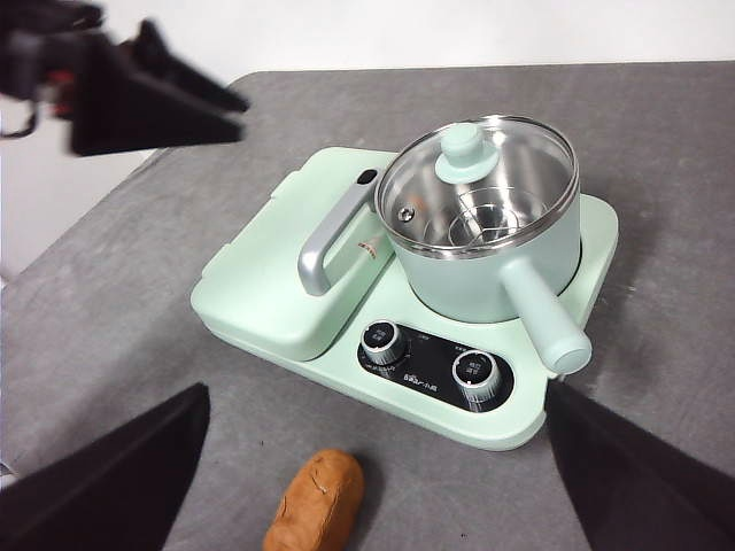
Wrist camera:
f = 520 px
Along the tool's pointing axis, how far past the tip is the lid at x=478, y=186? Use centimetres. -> 30.5 cm
